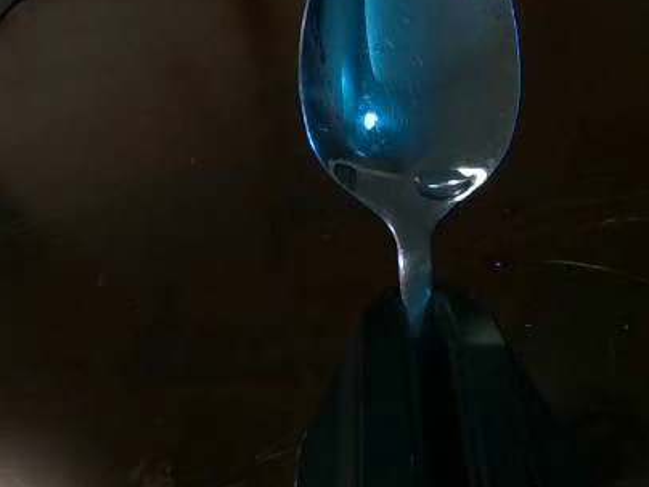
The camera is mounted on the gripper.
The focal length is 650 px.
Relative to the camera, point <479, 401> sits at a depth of 7.6 cm.
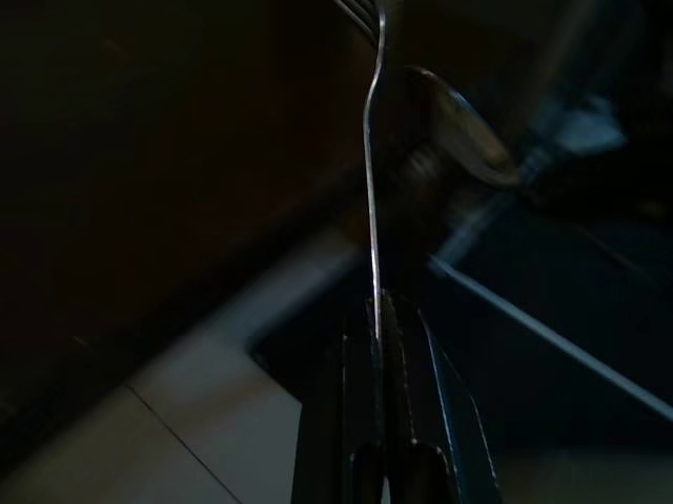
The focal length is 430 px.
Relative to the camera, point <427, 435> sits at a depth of 6.7 cm.
